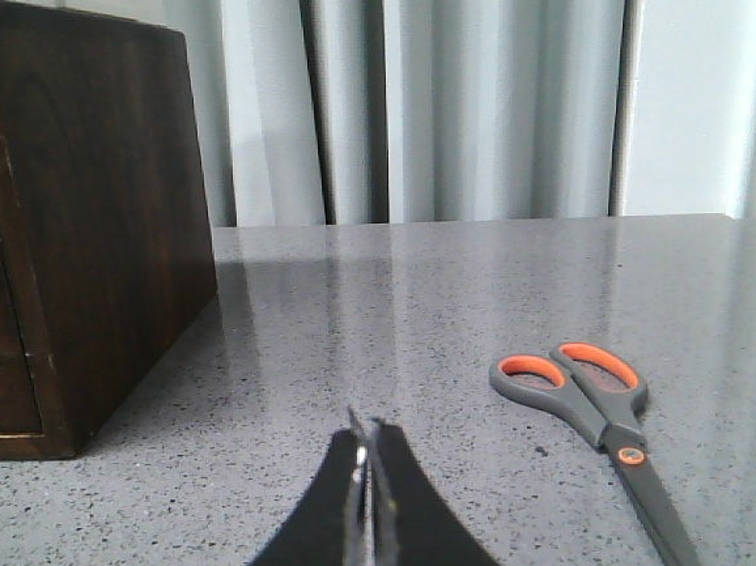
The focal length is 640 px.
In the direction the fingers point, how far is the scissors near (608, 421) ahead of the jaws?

Still 16.8 centimetres.

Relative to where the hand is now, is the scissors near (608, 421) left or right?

My answer: right.

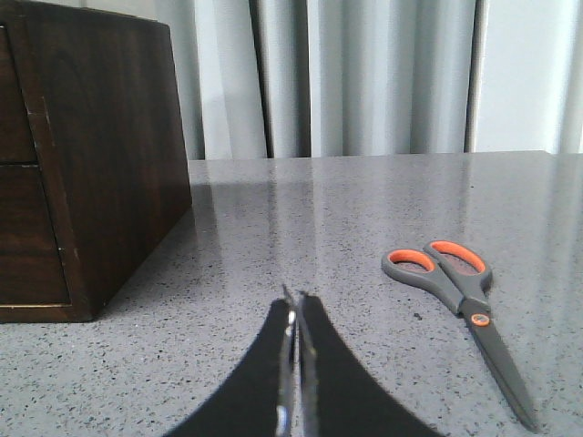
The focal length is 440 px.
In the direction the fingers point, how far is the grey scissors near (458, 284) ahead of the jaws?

Still 18.1 centimetres.

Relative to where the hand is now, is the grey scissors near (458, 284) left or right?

My answer: right.

